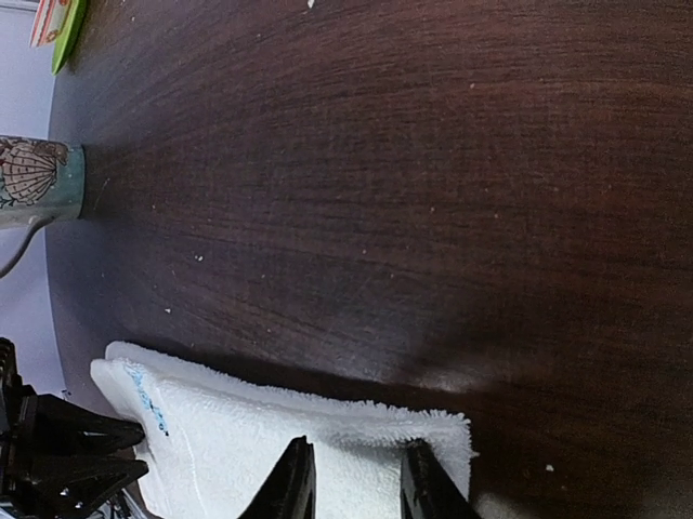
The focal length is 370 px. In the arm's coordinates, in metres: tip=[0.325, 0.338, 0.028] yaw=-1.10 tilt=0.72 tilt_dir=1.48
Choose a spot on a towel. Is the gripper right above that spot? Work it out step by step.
Towel: at (220, 429)
Going straight down, the gripper lands at: (368, 445)
Offset right in the image: about -0.071 m
Offset up in the image: about -0.019 m (measured in the arm's xy plane; from this camera angle, the point appears above the landing spot)
Image right, in the arm's axes = (cos(yaw), sin(yaw)) = (cos(-1.10), sin(-1.10)) = (0.454, -0.891)
Image up, in the arm's axes = (-sin(yaw), cos(yaw)) = (0.891, 0.454)
Move = offset right * image right + offset up * image up = -0.071 * (0.454, -0.891) + (-0.019) * (0.891, 0.454) = (-0.049, 0.055) m
Target = tip + move = (0.325, 0.338) + (-0.049, 0.055) = (0.276, 0.393) m
Distance to move = sqrt((-0.049)^2 + 0.055^2) = 0.074 m
Lined up (within 0.02 m)? 0.074 >= 0.02, so no
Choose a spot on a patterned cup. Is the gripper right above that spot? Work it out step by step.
Patterned cup: at (41, 172)
Going straight down, the gripper lands at: (368, 445)
Offset right in the image: about -0.297 m
Offset up in the image: about 0.125 m
Image right, in the arm's axes = (cos(yaw), sin(yaw)) = (cos(-1.10), sin(-1.10)) = (0.454, -0.891)
Image up, in the arm's axes = (-sin(yaw), cos(yaw)) = (0.891, 0.454)
Move = offset right * image right + offset up * image up = -0.297 * (0.454, -0.891) + 0.125 * (0.891, 0.454) = (-0.023, 0.321) m
Target = tip + move = (0.325, 0.338) + (-0.023, 0.321) = (0.302, 0.659) m
Distance to move = sqrt((-0.023)^2 + 0.321^2) = 0.322 m
Lined up (within 0.02 m)? 0.322 >= 0.02, so no
